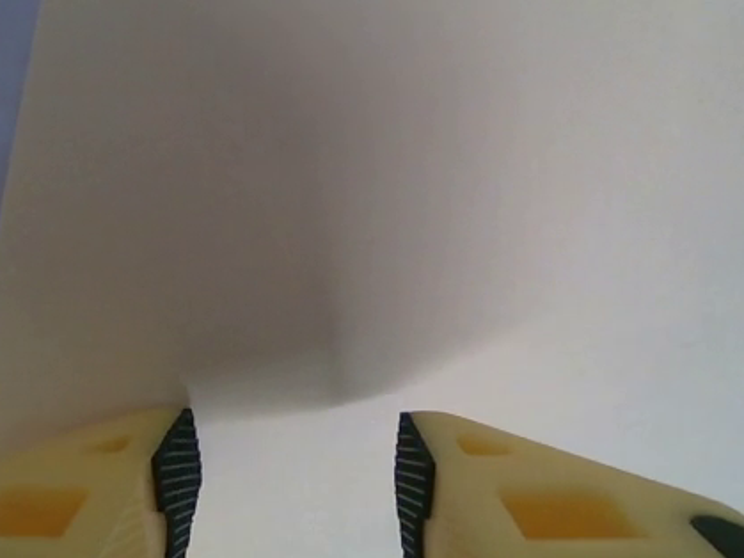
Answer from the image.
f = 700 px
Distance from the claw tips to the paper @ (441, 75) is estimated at 5.2 cm.
